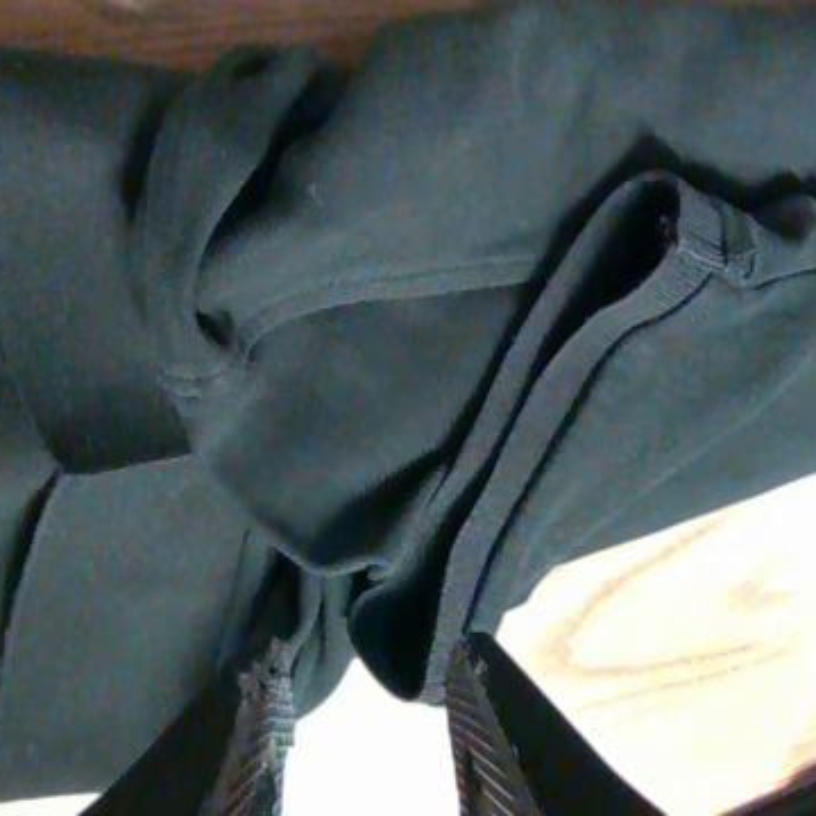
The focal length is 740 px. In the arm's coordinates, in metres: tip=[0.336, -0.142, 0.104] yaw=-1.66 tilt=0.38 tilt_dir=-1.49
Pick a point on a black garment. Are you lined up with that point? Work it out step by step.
Black garment: pixel (388, 270)
Spot straight below the gripper: (215, 394)
Error right in the picture ≈ 0.046 m
Error up in the picture ≈ 0.028 m
Picture right, in the arm's axes = (cos(yaw), sin(yaw)) = (cos(-1.66), sin(-1.66)) = (-0.089, -0.996)
Picture up, in the arm's axes = (-sin(yaw), cos(yaw)) = (0.996, -0.089)
Move = error right × picture right + error up × picture up = 0.046 × (-0.089, -0.996) + 0.028 × (0.996, -0.089) = (0.024, -0.048) m
New position = tip + move = (0.336, -0.142) + (0.024, -0.048) = (0.360, -0.190) m
Distance to move = √(0.024² + (-0.048)²) = 0.054 m
Lined up (within 0.02 m)? 0.054 ≥ 0.02, so no
